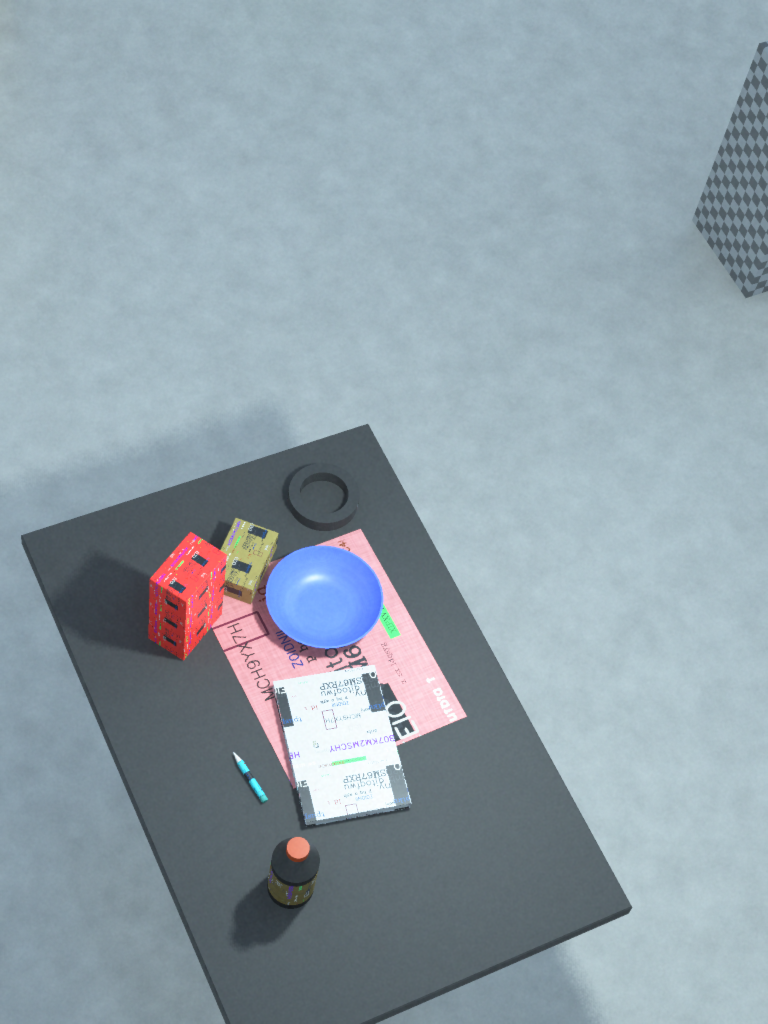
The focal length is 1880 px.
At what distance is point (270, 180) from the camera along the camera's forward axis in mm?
4121

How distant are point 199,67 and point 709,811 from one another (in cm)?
203.9

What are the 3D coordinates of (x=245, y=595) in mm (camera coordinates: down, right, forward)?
(124, -206, 2805)

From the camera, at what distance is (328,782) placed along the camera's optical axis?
2.665 meters

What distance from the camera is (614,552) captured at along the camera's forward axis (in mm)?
3706

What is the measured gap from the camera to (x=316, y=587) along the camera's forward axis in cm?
284.7

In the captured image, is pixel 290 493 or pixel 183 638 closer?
pixel 183 638

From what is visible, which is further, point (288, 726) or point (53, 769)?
point (53, 769)

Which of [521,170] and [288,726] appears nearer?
[288,726]

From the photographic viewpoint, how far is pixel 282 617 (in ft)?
9.182

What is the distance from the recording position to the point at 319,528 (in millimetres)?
2902

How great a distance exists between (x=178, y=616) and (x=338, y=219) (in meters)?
1.634

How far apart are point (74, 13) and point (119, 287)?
80.7cm

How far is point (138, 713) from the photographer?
8.885 ft

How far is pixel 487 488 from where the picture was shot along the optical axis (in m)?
3.752

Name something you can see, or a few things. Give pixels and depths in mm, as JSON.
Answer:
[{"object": "pen", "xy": [251, 779], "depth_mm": 2663}, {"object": "box", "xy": [247, 558], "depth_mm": 2813}]

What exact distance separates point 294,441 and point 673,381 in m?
0.819

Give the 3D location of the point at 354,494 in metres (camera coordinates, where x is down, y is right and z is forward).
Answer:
(-0.027, -0.046, 2.922)
